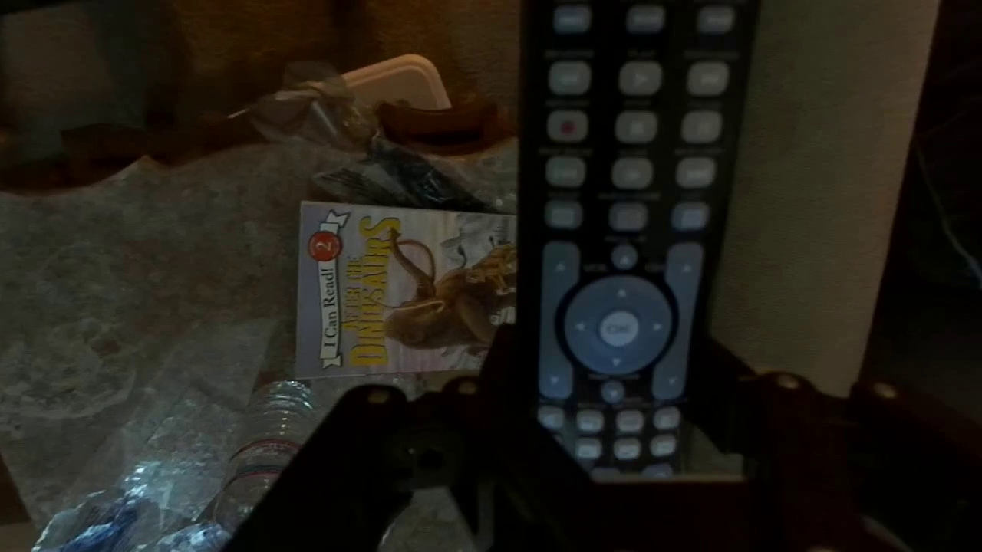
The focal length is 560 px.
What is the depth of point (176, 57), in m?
0.909
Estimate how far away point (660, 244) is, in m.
0.129
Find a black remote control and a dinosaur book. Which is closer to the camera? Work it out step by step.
Black remote control: pixel (635, 66), depth ≈ 11.6 cm
Dinosaur book: pixel (403, 269), depth ≈ 49.3 cm
Depths: 11.6 < 49.3
Answer: black remote control
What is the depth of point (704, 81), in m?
0.117
